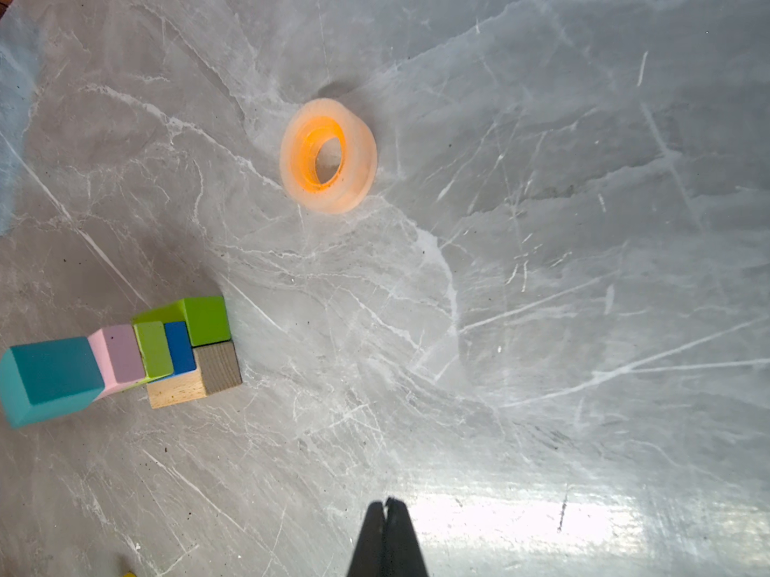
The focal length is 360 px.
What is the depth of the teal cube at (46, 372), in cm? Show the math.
True size ≈ 3.5 cm
Edges: (38, 343), (58, 416)
Size in pixels = √((58 - 38)² + (416 - 343)²) = 76 px
Depth = focal length × true size / size in pixels = 360 × 3.5 / 76 = 16.6 cm
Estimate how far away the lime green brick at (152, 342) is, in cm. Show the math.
True size ≈ 3.1 cm
Edges: (149, 321), (158, 378)
Size in pixels = √((158 - 149)² + (378 - 321)²) = 58 px
Depth = focal length × true size / size in pixels = 360 × 3.1 / 58 = 19.2 cm
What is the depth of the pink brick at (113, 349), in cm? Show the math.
True size ≈ 3.2 cm
Edges: (109, 327), (122, 390)
Size in pixels = √((122 - 109)² + (390 - 327)²) = 64 px
Depth = focal length × true size / size in pixels = 360 × 3.2 / 64 = 18.0 cm
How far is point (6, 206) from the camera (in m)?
0.395
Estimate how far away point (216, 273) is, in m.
0.255
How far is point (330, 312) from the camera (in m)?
0.214
